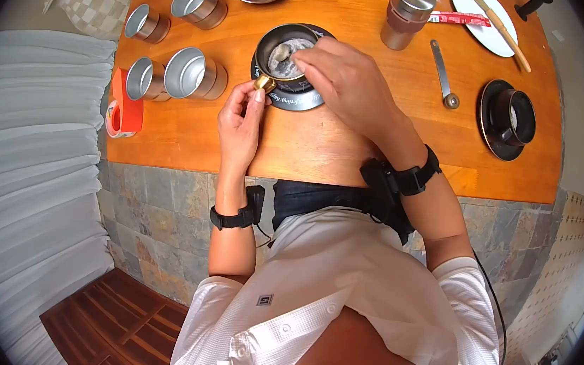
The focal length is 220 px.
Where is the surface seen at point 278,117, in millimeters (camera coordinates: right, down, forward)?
(-21, -100, 324)

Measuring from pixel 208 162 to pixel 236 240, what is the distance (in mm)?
147

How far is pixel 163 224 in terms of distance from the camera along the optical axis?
142.9 cm

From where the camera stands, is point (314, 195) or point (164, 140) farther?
point (314, 195)

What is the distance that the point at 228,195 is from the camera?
0.311m

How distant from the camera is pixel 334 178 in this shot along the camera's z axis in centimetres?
32.5

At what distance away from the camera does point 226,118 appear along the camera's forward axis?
26.9 centimetres

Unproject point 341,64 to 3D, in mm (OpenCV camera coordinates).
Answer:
(45, -108, 173)

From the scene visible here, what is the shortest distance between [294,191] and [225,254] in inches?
10.53

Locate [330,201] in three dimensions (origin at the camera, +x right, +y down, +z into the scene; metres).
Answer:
(0.093, 0.045, 0.513)

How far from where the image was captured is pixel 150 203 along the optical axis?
144.8 cm

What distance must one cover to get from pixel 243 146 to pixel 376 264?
0.235 metres

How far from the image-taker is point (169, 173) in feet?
4.291

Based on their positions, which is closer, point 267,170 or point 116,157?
point 267,170

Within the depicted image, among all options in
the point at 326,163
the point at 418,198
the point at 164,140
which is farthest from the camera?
the point at 164,140

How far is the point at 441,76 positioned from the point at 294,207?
43.7cm

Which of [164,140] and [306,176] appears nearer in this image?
[306,176]

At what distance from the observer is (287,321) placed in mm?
175

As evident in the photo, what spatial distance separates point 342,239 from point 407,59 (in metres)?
0.302

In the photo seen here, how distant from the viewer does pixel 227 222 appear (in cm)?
32.5

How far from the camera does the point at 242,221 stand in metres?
0.338

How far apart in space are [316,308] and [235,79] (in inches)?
13.75

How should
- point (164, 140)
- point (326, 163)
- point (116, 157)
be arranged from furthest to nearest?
point (116, 157)
point (164, 140)
point (326, 163)
